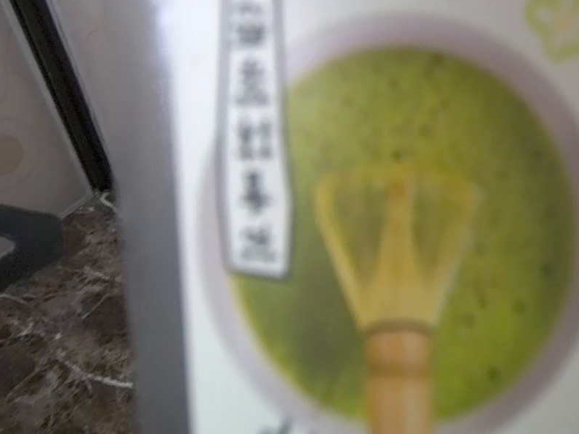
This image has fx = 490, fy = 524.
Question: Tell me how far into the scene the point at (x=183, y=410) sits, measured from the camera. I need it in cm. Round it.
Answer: It's 7 centimetres away.

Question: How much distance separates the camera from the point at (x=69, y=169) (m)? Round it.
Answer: Looks like 0.95 metres.

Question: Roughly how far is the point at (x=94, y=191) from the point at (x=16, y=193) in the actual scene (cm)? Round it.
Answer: Approximately 11 centimetres.

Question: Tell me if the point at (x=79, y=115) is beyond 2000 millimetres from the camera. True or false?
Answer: false

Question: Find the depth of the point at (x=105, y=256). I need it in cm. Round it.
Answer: Approximately 83 centimetres.

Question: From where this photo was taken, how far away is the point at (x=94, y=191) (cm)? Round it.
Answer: 96 centimetres, roughly.

